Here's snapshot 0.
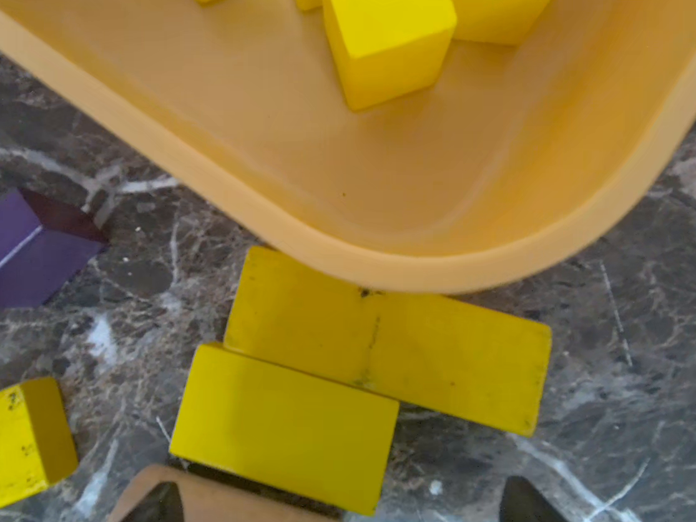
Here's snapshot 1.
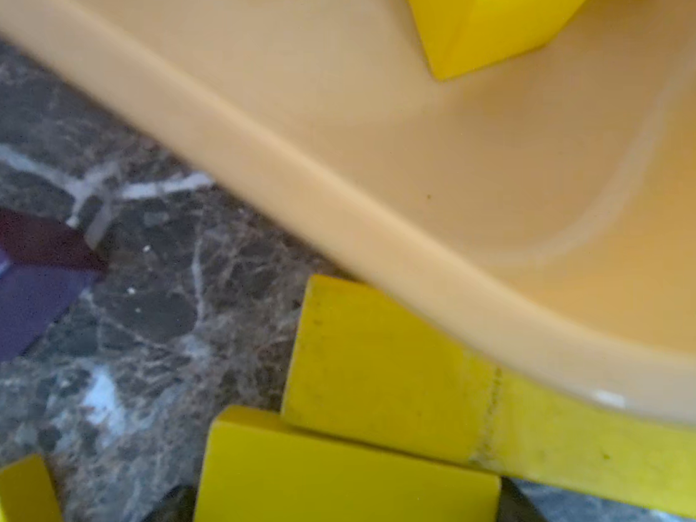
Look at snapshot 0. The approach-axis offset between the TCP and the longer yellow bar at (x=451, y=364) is 0.031 m.
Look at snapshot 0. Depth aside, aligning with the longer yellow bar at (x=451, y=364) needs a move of 0.030 m to the right and 0.011 m up.
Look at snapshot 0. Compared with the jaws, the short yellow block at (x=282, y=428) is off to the left.
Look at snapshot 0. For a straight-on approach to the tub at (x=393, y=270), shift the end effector 0.008 m to the right and 0.055 m up.
